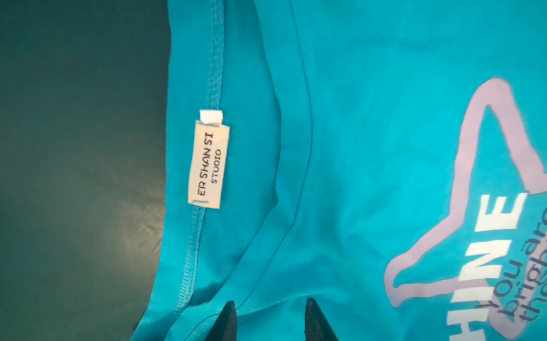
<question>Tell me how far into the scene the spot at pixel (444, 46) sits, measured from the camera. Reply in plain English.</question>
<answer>The camera sees the spot at pixel (444, 46) at a depth of 10.4 cm.</answer>
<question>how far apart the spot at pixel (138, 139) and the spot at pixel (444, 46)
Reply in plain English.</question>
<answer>Between the spot at pixel (138, 139) and the spot at pixel (444, 46), the distance is 15.4 cm.</answer>
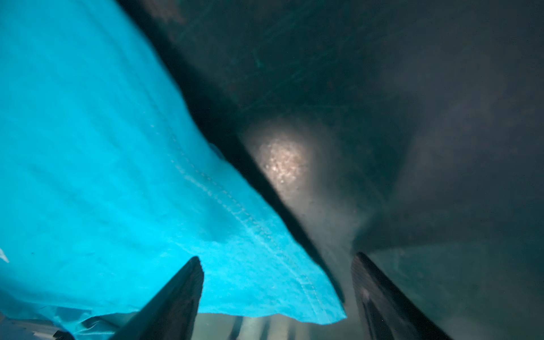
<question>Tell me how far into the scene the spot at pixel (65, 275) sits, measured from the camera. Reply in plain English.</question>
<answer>The camera sees the spot at pixel (65, 275) at a depth of 19.9 cm.</answer>
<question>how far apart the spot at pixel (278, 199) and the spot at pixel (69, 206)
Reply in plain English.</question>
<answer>Between the spot at pixel (278, 199) and the spot at pixel (69, 206), the distance is 13.7 cm.</answer>
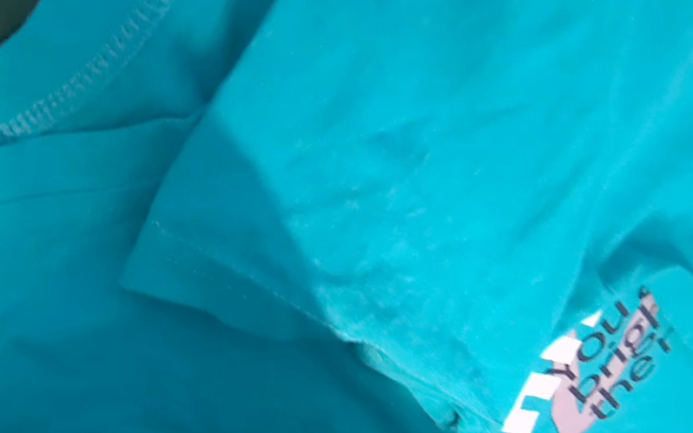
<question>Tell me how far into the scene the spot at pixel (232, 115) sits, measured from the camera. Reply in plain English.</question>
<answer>The camera sees the spot at pixel (232, 115) at a depth of 13.9 cm.</answer>
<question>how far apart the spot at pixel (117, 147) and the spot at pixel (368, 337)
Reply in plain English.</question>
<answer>Between the spot at pixel (117, 147) and the spot at pixel (368, 337), the distance is 9.0 cm.</answer>
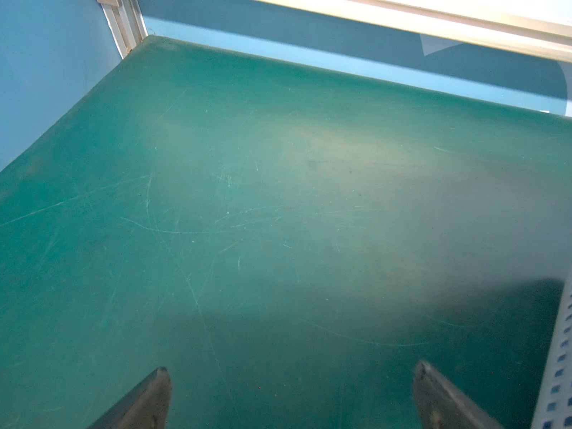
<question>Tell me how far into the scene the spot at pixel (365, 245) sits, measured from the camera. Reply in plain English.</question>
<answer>The camera sees the spot at pixel (365, 245) at a depth of 18.3 cm.</answer>
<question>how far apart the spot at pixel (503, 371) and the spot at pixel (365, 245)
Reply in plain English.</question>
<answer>Between the spot at pixel (503, 371) and the spot at pixel (365, 245), the distance is 10.8 cm.</answer>
